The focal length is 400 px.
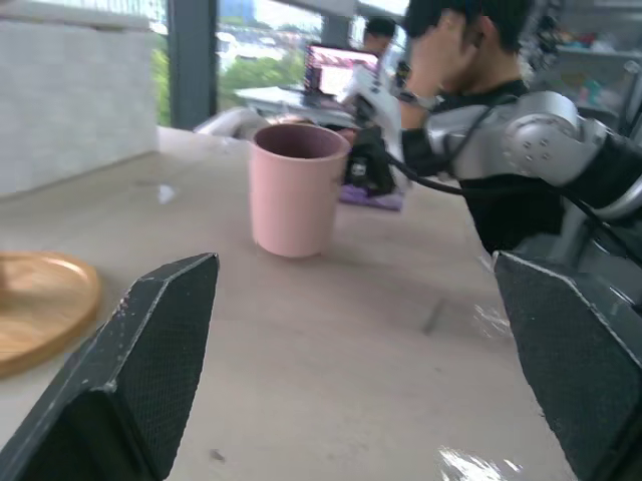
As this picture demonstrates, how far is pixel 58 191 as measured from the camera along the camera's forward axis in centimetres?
43.3

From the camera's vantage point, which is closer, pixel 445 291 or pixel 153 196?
pixel 445 291

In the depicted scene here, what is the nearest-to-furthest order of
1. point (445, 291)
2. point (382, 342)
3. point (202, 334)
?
point (202, 334) < point (382, 342) < point (445, 291)

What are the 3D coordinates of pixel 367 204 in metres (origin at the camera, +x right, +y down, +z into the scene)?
(0.059, -0.048, 0.515)

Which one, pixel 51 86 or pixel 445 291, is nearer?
pixel 445 291

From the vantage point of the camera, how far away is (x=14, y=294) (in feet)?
0.864

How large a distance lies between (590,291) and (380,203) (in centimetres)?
45.5

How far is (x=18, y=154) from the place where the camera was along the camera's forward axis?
0.433 m

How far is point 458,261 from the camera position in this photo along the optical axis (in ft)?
1.312

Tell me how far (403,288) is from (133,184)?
0.343 m

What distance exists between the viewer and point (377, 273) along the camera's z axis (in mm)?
363

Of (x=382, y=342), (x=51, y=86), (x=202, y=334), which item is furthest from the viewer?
(x=51, y=86)

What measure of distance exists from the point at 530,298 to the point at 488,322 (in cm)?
25.1

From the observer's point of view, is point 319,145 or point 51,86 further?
point 51,86

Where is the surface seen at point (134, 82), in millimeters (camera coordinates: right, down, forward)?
(-262, -224, 551)

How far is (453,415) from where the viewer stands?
23.1 centimetres

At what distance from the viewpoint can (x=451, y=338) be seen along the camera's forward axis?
295 mm

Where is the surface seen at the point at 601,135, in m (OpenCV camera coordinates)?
(0.218, -0.083, 0.306)

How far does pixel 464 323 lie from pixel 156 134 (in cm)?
53.0

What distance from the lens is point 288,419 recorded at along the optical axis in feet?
0.703

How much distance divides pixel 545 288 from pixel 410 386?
0.611ft

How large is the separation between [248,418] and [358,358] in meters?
0.084

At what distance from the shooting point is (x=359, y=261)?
0.380 metres
